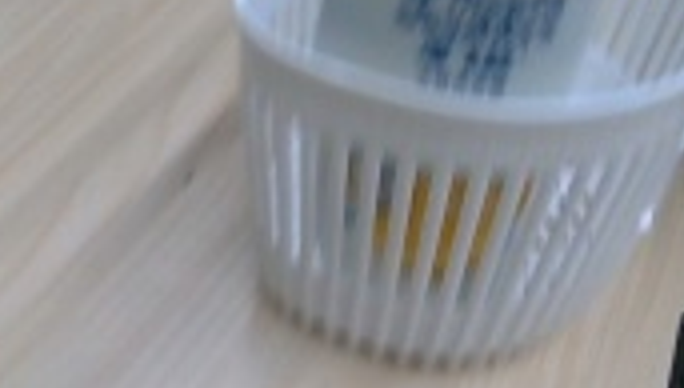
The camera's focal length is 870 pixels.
Prompt: Which is the closer of the two, the surface at column 30, row 50 or the surface at column 654, row 302?
Response: The surface at column 654, row 302.

Prompt: Seen from the camera, which is farther off, the surface at column 66, row 2 or the surface at column 470, row 70?
Response: The surface at column 66, row 2.

Prompt: From the camera's point of view, is the surface at column 46, row 142 or the surface at column 398, row 230 farther away?
Response: The surface at column 46, row 142.

Prompt: Along the viewing direction, how far away is the surface at column 418, row 78? Report lengths in inches.
Response: 9.0 in.

